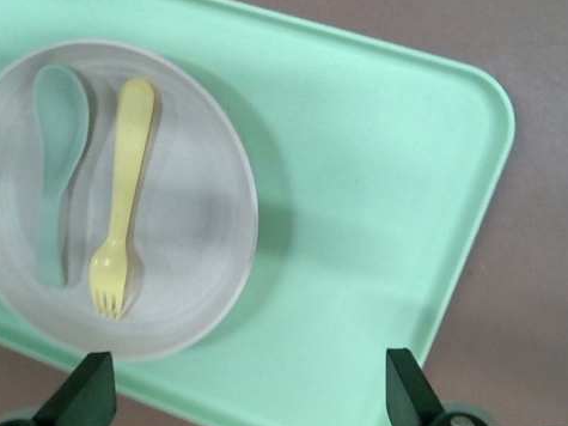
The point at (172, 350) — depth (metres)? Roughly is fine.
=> 0.30 m from the camera.
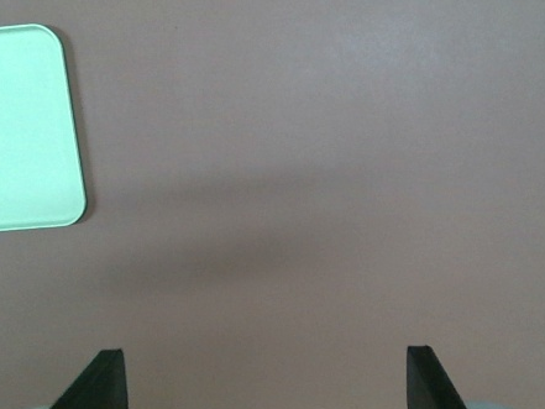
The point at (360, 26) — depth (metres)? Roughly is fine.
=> 0.59 m from the camera.
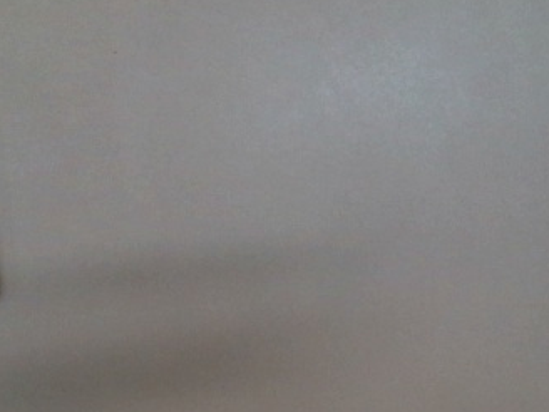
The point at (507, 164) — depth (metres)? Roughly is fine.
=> 0.62 m from the camera.
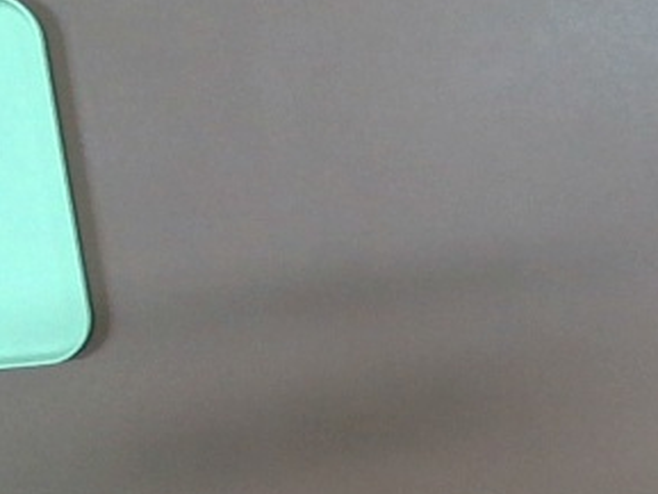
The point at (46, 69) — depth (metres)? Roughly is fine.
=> 0.67 m from the camera.
